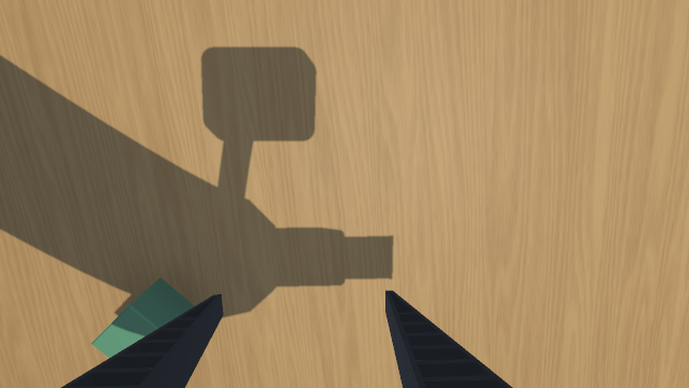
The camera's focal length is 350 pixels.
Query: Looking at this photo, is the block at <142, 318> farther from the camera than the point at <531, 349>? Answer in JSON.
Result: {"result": false}
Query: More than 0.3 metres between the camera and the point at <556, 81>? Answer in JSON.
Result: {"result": false}
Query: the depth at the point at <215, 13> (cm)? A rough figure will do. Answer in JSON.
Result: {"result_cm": 18}
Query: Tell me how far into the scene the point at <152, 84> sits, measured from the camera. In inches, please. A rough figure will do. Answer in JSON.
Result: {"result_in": 7}
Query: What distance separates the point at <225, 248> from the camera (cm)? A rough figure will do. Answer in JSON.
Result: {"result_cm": 21}
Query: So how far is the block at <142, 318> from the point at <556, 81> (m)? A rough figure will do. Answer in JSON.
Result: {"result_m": 0.26}
